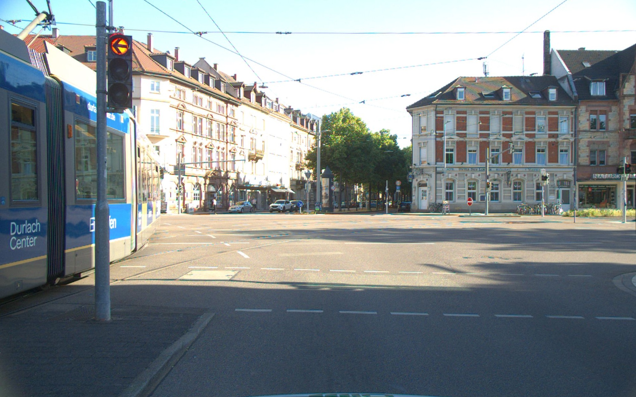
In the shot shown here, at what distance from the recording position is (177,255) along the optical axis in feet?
41.8

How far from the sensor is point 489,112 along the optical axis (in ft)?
190

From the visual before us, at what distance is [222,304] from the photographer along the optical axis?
721 cm

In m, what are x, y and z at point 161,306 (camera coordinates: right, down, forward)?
(-2.13, 1.40, 7.05)

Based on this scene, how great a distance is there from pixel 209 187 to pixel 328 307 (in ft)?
205

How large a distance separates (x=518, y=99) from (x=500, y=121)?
3.23 meters

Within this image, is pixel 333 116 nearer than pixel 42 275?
No

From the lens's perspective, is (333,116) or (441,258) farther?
(333,116)

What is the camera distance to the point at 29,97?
21.2 ft

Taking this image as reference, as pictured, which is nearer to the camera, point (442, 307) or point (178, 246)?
point (442, 307)

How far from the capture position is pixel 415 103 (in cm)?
6019

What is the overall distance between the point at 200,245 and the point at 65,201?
8.05 meters

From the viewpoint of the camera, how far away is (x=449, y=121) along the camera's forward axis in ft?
191

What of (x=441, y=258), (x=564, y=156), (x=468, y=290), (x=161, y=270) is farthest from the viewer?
(x=564, y=156)

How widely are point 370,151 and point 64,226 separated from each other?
63215 millimetres

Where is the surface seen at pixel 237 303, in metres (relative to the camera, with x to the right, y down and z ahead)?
(-1.21, 1.44, 7.49)

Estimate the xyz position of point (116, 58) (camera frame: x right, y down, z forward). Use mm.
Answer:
(-2365, -1499, 6116)

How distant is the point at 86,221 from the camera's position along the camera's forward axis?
8200mm

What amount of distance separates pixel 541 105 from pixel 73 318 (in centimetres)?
5862

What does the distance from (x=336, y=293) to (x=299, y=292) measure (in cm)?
57

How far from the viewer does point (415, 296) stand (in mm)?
8316

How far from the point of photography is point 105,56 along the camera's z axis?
20.1ft

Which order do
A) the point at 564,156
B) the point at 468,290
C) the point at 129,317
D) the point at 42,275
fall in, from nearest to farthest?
1. the point at 129,317
2. the point at 42,275
3. the point at 468,290
4. the point at 564,156
